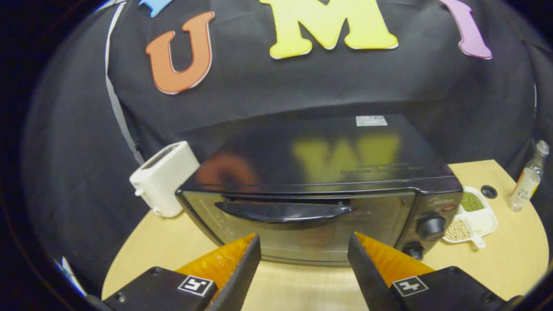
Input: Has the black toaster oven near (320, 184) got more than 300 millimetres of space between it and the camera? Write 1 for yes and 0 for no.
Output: 0
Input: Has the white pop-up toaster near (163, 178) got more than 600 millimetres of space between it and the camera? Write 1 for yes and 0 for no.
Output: 0
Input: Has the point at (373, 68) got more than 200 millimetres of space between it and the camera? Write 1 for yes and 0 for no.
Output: 1
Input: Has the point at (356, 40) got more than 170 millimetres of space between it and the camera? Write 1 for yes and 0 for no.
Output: 1
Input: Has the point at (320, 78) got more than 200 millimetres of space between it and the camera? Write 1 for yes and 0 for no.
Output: 1
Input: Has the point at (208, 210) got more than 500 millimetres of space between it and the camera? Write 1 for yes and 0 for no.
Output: 0
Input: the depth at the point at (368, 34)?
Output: 373 millimetres.
